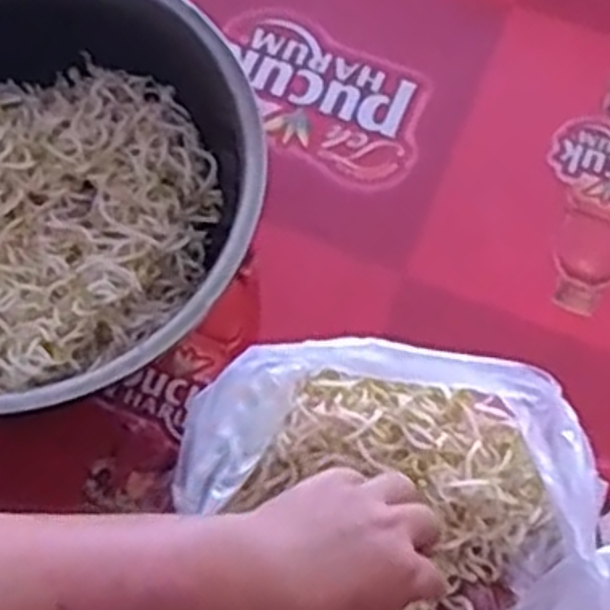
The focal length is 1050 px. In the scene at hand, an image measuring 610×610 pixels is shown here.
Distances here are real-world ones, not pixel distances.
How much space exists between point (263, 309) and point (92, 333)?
115 millimetres

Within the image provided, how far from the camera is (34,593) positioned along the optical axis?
0.40m

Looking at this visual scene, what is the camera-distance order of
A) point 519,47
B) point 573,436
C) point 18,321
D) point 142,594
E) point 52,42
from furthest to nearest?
point 519,47 > point 52,42 > point 18,321 > point 573,436 > point 142,594

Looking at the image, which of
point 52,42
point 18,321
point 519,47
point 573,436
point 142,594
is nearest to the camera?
point 142,594

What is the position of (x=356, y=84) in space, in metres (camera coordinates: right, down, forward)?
(0.036, -0.156, 0.753)

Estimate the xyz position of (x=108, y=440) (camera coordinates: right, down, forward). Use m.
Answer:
(-0.121, 0.084, 0.643)

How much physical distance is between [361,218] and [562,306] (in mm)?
145

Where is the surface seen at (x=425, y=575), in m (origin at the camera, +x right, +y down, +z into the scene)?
(0.056, 0.125, 0.485)

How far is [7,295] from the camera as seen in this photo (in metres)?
0.63

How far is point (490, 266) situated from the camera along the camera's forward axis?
0.71 metres

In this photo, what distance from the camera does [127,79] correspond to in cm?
69.7

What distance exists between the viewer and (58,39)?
0.70 meters

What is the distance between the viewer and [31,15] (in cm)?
67.7

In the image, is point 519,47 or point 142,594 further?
point 519,47

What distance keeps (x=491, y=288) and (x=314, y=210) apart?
12.9 centimetres

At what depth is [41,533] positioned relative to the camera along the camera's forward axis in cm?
41.9

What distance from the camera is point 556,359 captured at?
0.69 metres

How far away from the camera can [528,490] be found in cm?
62.8

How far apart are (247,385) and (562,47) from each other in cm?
36.6

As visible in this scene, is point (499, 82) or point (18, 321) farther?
point (499, 82)

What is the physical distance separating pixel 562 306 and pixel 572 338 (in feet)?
0.07

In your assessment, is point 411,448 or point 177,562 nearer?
point 177,562

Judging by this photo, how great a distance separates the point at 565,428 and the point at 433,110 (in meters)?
0.29
